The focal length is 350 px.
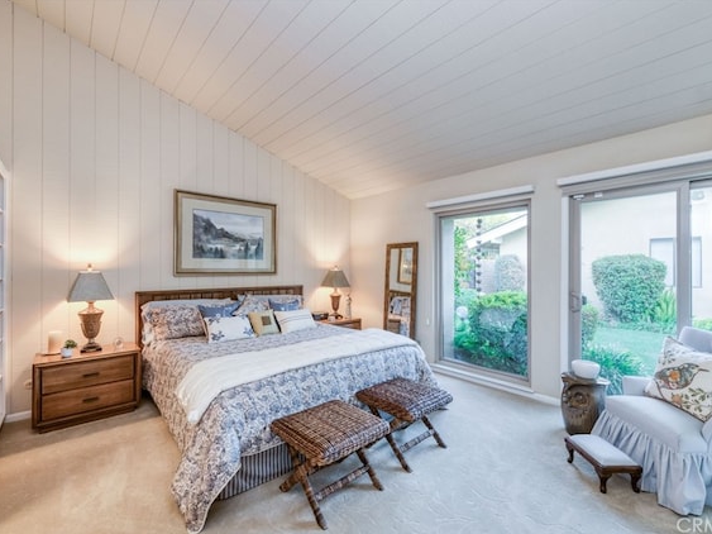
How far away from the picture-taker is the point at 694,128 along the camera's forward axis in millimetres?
2736

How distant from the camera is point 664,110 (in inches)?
107

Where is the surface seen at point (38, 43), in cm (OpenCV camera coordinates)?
(-287, -201, 310)

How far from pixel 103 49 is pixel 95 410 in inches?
133

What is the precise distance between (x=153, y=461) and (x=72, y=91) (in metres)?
3.38

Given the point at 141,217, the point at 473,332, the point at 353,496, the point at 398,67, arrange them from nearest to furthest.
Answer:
the point at 353,496
the point at 398,67
the point at 141,217
the point at 473,332

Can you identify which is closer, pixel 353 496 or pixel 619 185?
pixel 353 496

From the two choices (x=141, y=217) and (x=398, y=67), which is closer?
(x=398, y=67)

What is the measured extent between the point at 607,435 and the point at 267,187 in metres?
4.29

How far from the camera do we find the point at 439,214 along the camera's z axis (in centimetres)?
451

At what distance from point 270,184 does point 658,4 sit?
392 cm

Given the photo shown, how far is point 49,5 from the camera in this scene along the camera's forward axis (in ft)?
9.61

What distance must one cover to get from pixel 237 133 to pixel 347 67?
2026 mm

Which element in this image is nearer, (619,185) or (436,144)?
(619,185)

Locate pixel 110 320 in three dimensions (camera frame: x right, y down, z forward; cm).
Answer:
(-250, 55, 352)

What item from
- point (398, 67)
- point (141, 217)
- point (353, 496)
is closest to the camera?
point (353, 496)

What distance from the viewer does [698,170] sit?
2.71 meters

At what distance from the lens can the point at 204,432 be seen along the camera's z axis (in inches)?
79.6

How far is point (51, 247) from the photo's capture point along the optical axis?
125 inches

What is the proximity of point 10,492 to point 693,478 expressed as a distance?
3.94 m

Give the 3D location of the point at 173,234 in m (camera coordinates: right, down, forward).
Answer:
(-2.05, -0.36, 3.90)

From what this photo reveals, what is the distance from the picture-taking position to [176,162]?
12.8 ft

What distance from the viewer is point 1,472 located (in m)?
2.25
